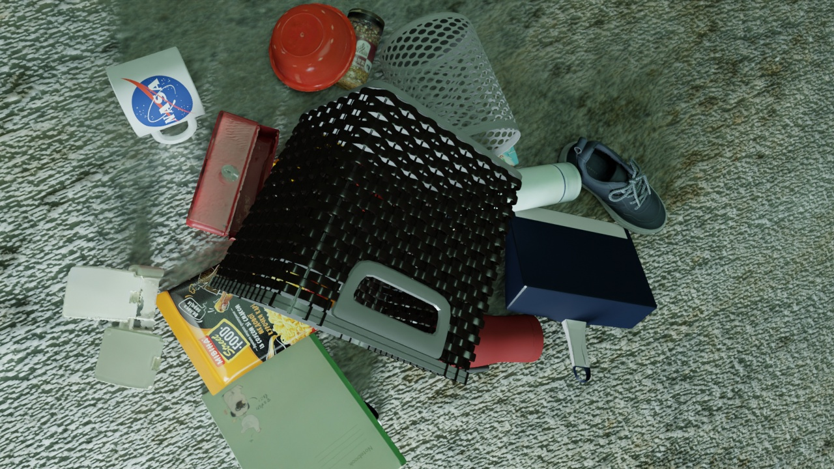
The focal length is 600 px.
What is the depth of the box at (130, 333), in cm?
71.9
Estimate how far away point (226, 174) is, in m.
0.75
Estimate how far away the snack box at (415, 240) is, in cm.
89.8
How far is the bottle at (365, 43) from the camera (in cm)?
87.1
